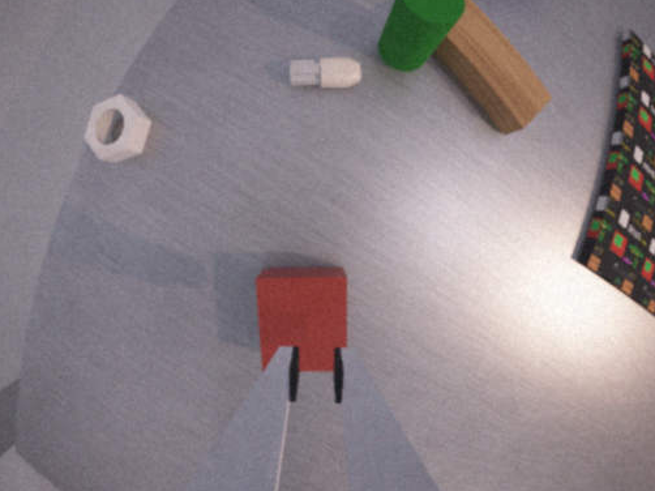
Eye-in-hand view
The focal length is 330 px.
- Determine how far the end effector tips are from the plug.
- around 130 mm
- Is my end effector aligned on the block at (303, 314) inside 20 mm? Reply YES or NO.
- YES
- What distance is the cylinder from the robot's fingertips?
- around 139 mm
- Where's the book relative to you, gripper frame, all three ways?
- right 239 mm, up 79 mm and forward 47 mm
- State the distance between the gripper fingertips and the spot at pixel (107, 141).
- around 160 mm
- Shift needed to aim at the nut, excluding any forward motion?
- left 120 mm and up 106 mm
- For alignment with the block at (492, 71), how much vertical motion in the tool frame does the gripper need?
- up 129 mm
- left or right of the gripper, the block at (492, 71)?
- right
